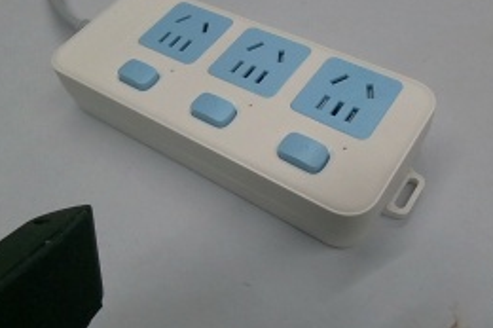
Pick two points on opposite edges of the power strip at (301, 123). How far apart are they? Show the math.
Real size ≈ 17.4 cm
Opposite edges: (101, 14), (420, 189)
Size in the image = √((420 − 101)² + (189 − 14)²) = 364 px
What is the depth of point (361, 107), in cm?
15.9
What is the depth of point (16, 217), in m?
0.185
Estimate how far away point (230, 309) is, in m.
0.156
